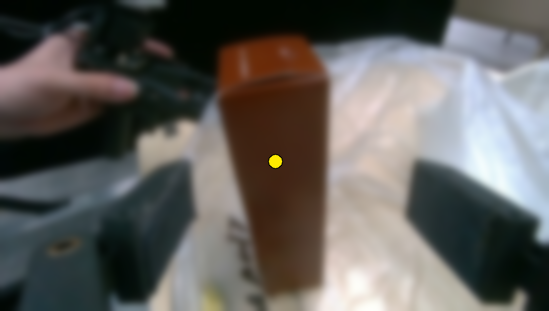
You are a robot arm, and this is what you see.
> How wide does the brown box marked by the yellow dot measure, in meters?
0.048 m
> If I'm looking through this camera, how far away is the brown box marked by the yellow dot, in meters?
0.138 m
